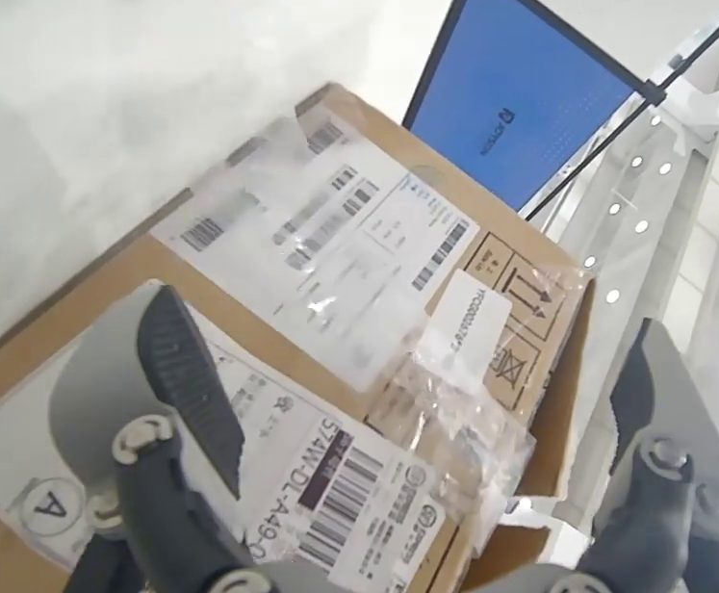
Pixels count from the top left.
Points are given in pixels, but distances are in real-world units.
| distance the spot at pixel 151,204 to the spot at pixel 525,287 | 16 centimeters |
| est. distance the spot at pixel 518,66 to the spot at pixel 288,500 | 279 centimeters |
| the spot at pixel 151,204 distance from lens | 18 centimeters |
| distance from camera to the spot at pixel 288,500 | 15 centimeters |
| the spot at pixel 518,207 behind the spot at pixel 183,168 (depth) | 298 centimeters |
